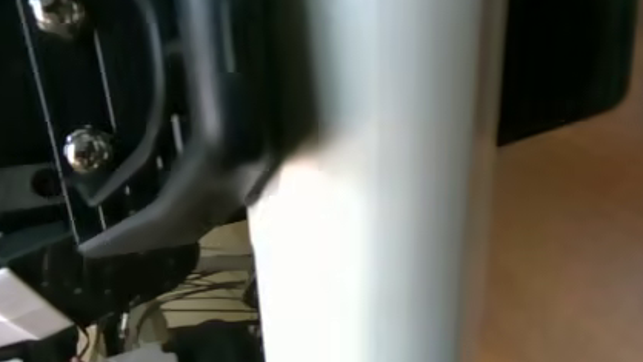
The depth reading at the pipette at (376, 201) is 0.05 metres.
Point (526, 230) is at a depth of 0.32 metres.
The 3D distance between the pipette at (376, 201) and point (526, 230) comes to 0.30 metres.
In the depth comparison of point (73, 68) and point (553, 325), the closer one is point (73, 68).
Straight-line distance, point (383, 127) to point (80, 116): 0.06 metres.
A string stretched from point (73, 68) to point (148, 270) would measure 0.15 metres.
